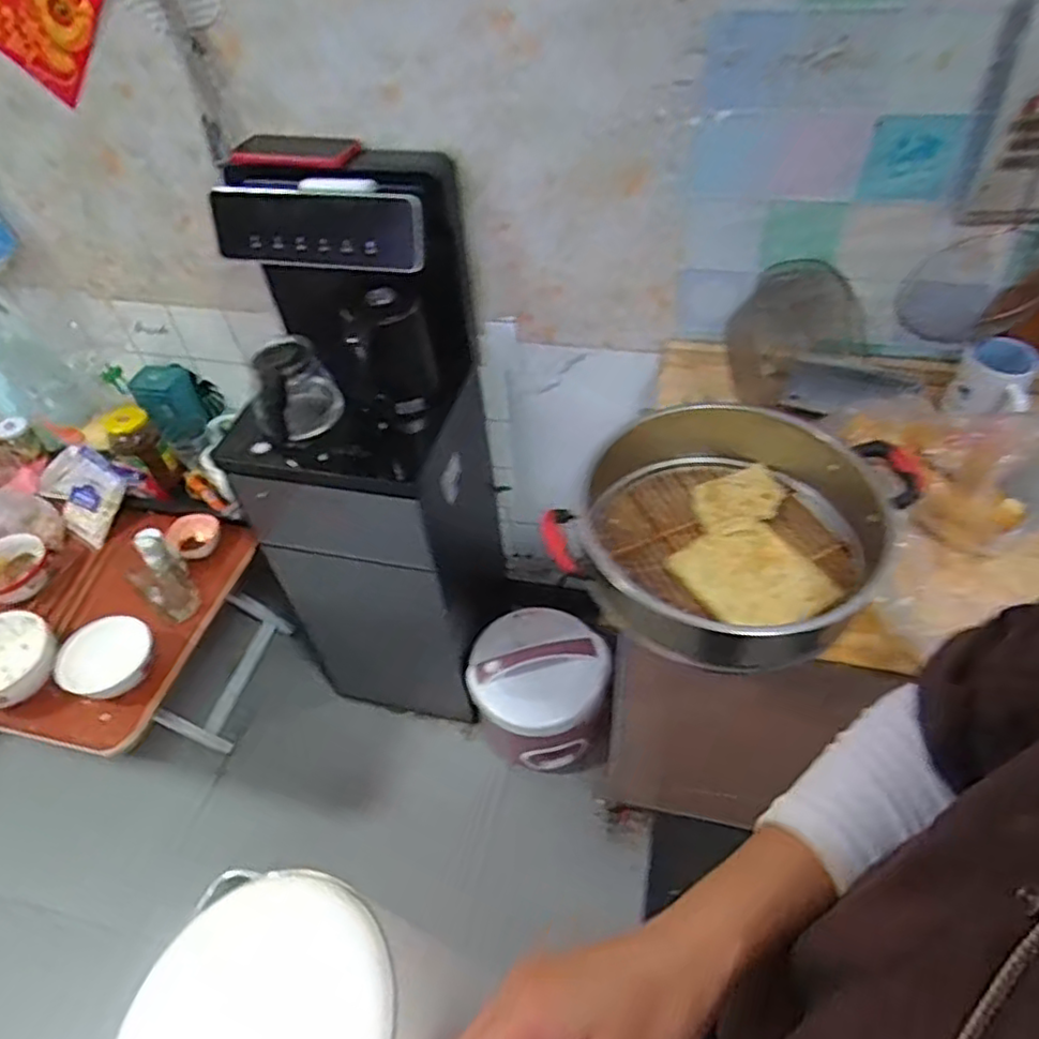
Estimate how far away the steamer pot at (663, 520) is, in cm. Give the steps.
Opposite edges: (617, 433), (841, 633)
Real size: about 32.7 cm
Apparent size = sqrt((841 - 617)^2 + (633 - 433)^2) = 300 px
Focal length: about 700 px
Distance = focal length * real size / apparent size = 700 * 32.7 / 300 = 76.3 cm
